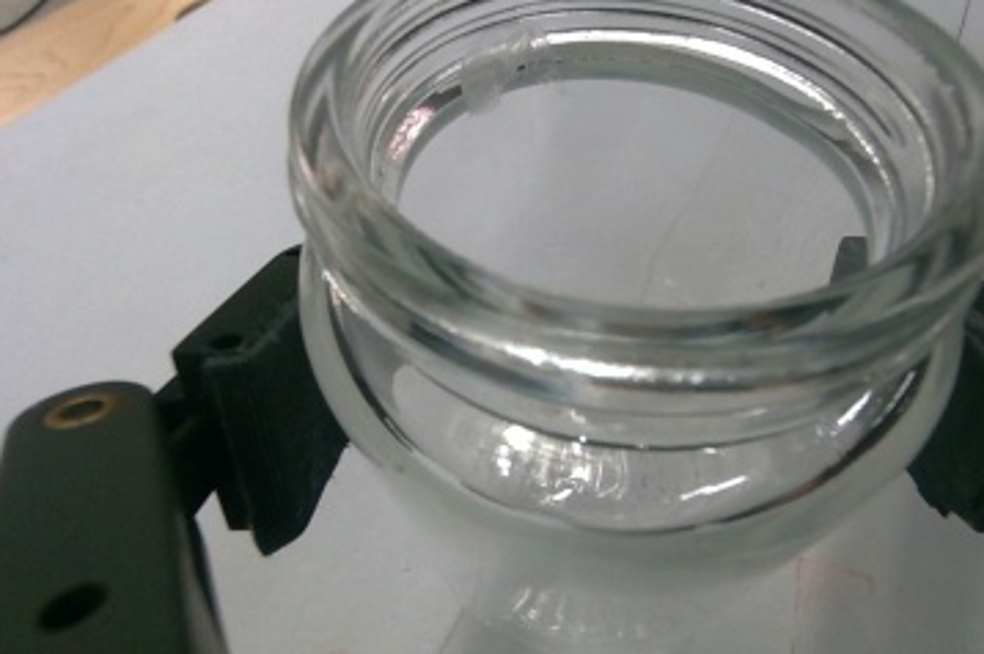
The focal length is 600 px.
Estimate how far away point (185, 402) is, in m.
0.074
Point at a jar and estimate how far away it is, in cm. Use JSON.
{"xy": [592, 166], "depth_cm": 28.0}
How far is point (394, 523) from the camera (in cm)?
18.8
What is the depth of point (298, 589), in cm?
17.6
